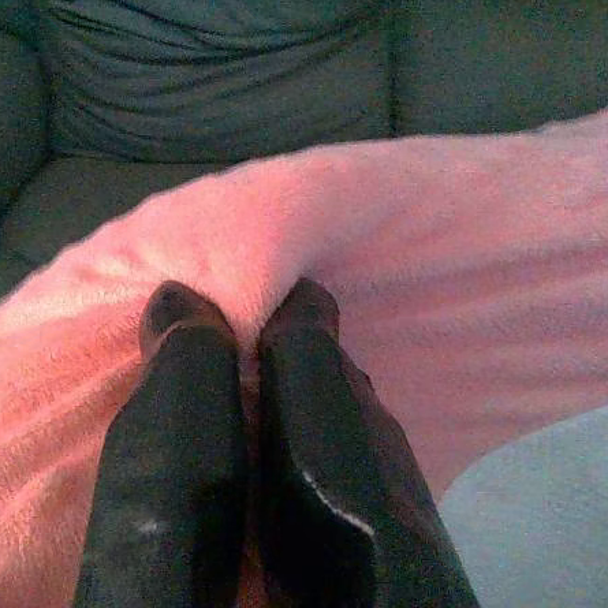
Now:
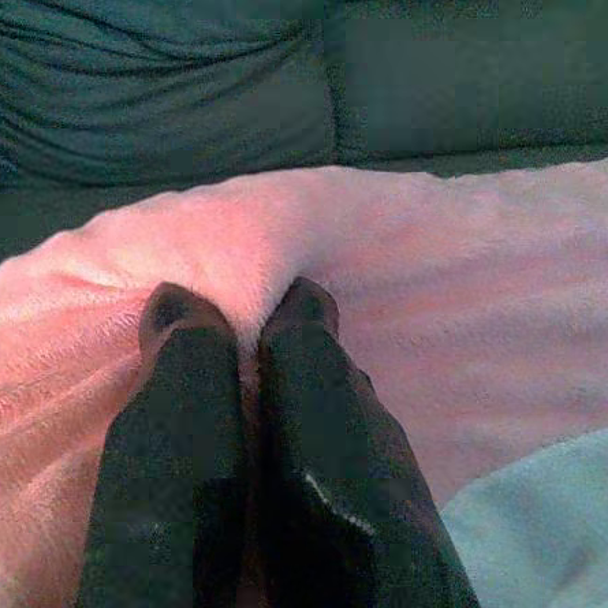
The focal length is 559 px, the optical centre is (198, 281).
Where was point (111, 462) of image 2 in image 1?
on the gripper
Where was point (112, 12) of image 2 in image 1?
[166, 7]
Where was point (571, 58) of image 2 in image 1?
out of view
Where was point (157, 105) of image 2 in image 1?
[203, 92]
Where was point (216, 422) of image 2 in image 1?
on the gripper
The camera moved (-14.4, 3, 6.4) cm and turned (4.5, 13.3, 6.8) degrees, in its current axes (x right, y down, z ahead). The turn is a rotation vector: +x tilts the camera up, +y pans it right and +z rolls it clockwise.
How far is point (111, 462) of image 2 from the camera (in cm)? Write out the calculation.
Match in image 1: it moves with the camera, so can't triangulate
Depth by eye ≈ 6.0 cm
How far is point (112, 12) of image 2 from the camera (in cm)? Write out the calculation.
Match in image 1: (166, 7)
Lens distortion: small
Corrected for the turn = (166, 7) rotated by (-4.5, -13.3, -6.8) degrees = (5, 62)
Parallax in x = 5 - 112 = -107 px
Pixels from centre = 5 - 198 = -193 px
Depth = (focal length × move right - pixels from centre × move ahead) / parallax = (559 × (-14.4) - (-193) × 6.4) / (-107) = (-8049.6 - (-1235.2)) / (-107) = -6814.4 / (-107) = 63.7 cm
